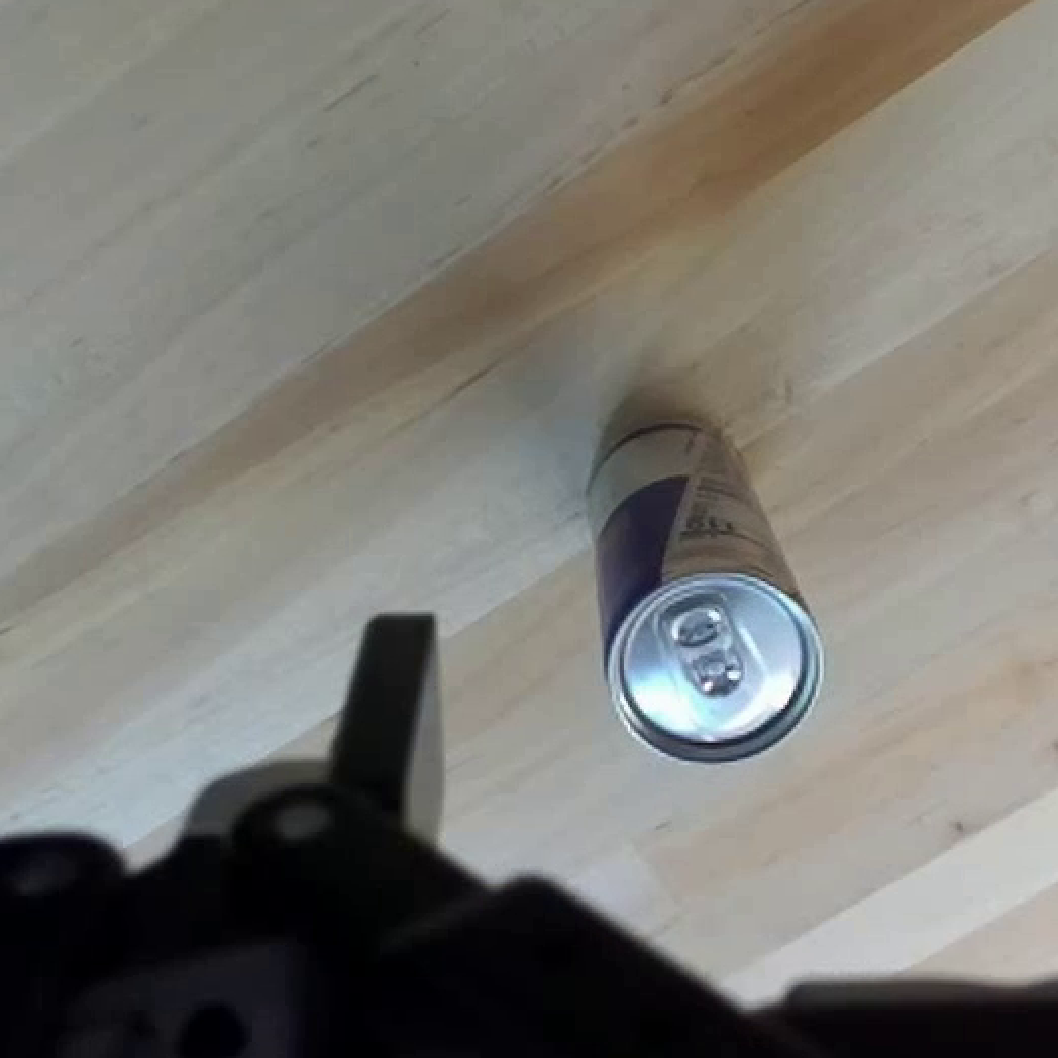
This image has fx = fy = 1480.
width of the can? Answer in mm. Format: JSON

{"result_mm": 47}

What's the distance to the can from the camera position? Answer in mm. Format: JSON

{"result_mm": 348}

